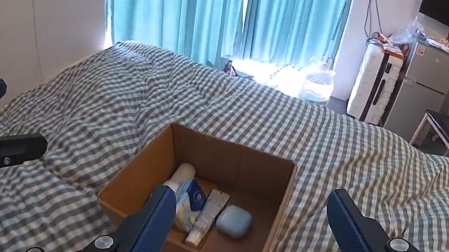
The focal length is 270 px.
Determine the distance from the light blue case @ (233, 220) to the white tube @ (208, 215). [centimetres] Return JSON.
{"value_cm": 4.4}
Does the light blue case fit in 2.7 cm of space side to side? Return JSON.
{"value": false}
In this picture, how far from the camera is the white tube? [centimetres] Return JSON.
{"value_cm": 39.5}
